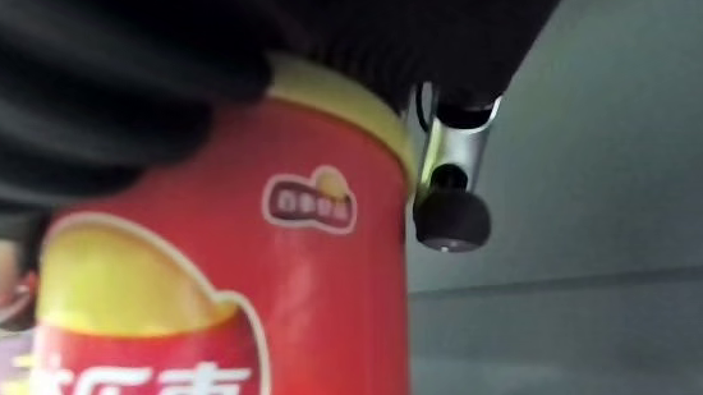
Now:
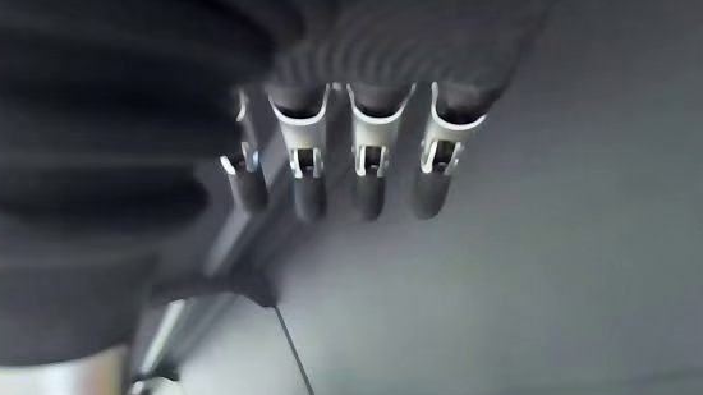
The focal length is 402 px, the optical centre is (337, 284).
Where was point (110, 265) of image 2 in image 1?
on the gripper
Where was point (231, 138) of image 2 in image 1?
on the gripper
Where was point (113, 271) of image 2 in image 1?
on the gripper
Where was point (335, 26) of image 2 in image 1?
on the gripper
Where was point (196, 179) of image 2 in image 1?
on the gripper
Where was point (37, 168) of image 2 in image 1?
on the gripper
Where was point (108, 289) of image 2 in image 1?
on the gripper
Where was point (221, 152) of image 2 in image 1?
on the gripper
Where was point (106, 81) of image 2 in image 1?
on the gripper
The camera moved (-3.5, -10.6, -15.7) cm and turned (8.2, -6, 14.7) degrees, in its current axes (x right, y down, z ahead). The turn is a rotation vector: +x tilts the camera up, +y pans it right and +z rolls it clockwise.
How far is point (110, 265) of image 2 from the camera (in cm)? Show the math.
In image 1: it moves with the camera, so can't triangulate
Depth by eye ~ 6.9 cm
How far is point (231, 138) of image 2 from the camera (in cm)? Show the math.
In image 1: it moves with the camera, so can't triangulate
Depth by eye ~ 6.5 cm
